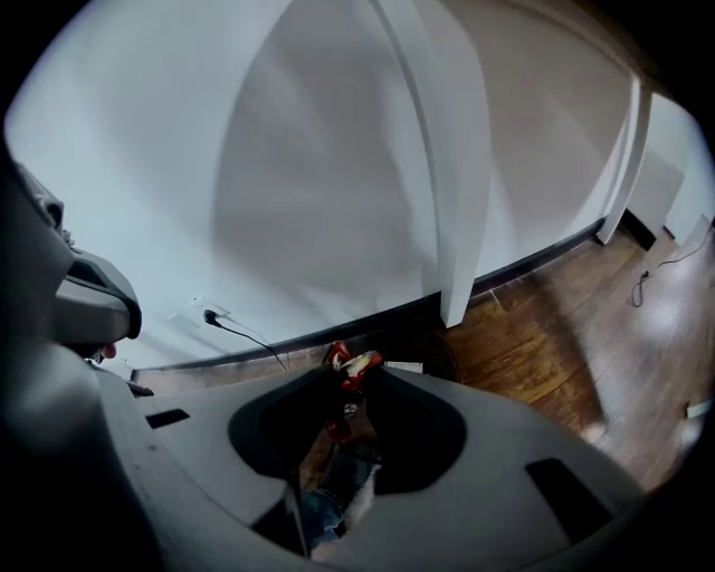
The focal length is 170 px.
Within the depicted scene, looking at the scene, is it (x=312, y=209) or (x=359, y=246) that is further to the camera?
(x=359, y=246)

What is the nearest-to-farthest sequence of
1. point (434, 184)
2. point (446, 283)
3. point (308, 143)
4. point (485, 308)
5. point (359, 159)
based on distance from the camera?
point (308, 143) < point (359, 159) < point (434, 184) < point (446, 283) < point (485, 308)

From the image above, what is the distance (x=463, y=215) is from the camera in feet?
0.62

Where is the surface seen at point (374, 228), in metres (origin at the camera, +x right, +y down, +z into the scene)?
(0.034, -0.093, 0.278)

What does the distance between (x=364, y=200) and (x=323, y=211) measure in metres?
0.07

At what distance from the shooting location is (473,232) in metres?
0.21

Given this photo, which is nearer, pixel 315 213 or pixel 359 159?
pixel 359 159

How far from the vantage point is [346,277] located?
0.36m

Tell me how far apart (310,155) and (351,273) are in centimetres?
22.9

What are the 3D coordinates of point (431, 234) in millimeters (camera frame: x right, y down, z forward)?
(147, -94, 298)

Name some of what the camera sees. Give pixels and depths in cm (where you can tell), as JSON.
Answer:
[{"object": "red-and-white wrapper", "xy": [351, 362]}, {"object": "white table leg", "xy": [453, 201], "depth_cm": 18.5}]

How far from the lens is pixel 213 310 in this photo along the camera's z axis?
387 mm

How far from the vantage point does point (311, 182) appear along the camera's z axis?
207 mm

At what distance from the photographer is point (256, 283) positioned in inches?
13.31

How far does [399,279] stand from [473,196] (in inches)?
9.79

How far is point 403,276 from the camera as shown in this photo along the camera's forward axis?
0.38 m

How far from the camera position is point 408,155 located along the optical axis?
0.19 metres

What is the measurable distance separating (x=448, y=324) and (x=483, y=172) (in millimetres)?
417
